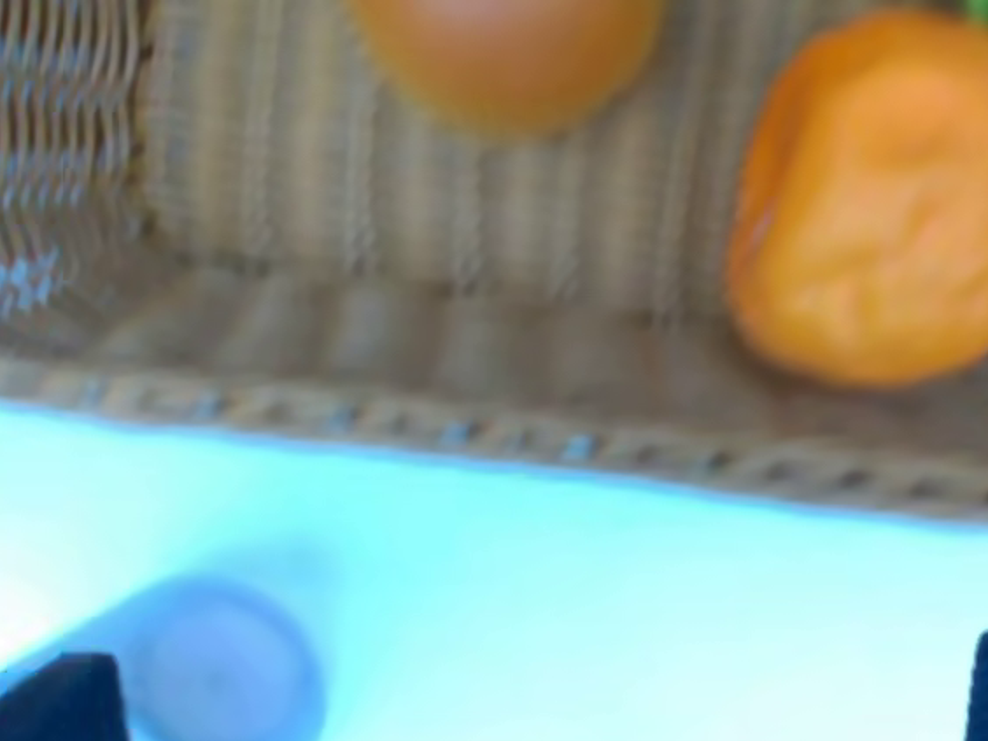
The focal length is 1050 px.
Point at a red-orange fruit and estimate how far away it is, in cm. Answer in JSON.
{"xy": [503, 53], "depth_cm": 20.1}
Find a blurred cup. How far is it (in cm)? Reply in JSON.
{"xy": [216, 685], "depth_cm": 27.6}
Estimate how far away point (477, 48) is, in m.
0.200
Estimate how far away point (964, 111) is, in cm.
18.5
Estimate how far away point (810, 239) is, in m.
0.191
